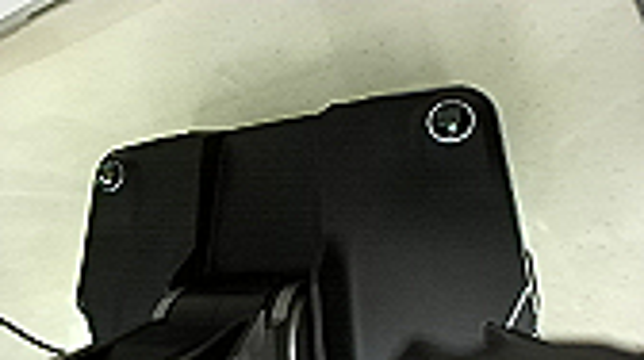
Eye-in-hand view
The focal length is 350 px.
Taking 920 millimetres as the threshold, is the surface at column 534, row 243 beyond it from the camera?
no
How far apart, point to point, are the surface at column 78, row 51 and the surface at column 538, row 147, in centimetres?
~125.3 centimetres
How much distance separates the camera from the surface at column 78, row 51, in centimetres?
~105.0 centimetres
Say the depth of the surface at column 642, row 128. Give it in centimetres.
~59.6 centimetres
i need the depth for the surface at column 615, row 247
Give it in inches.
~22.9 inches
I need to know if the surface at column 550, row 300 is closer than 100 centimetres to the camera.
yes
